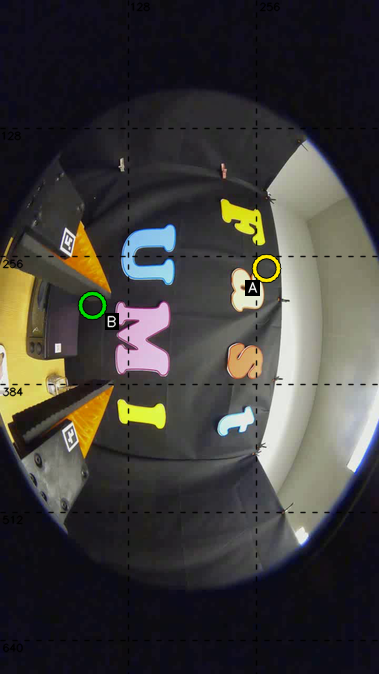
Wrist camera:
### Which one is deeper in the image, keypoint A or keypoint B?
Keypoint A, by depth.

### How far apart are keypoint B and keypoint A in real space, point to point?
About 112.9 cm, straight-line.

